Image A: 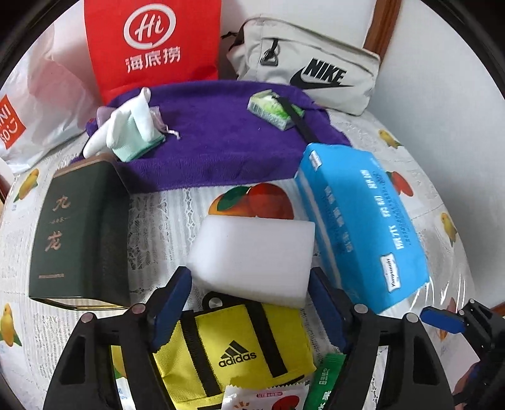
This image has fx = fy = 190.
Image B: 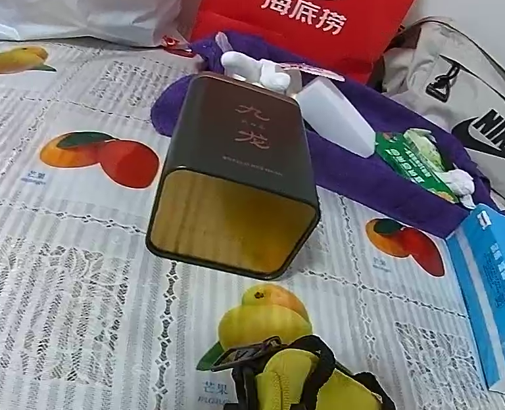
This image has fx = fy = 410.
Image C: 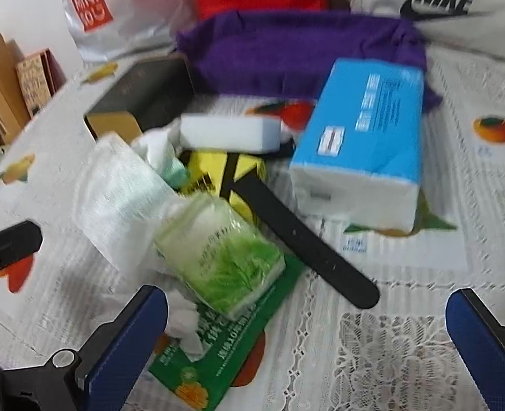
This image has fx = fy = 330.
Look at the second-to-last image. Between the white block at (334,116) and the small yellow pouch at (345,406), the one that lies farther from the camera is the white block.
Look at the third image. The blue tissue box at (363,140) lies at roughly 0.213 meters from the camera.
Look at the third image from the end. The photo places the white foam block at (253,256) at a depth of 0.114 meters.
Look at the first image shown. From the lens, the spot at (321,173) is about 0.153 meters away.
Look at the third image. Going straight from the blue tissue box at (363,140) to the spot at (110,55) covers 0.556 meters.
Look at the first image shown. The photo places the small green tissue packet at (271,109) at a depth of 0.250 meters.
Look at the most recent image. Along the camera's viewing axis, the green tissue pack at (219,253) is 0.208 meters out.
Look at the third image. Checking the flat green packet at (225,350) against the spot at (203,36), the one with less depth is the flat green packet at (225,350).
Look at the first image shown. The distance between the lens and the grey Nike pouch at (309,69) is 0.268 meters.
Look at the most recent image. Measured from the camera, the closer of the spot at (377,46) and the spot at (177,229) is the spot at (177,229).
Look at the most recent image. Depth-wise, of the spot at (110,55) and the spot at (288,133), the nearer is the spot at (288,133).
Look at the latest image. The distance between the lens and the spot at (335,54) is 0.409 meters.
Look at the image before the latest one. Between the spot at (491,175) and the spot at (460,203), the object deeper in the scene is the spot at (491,175).
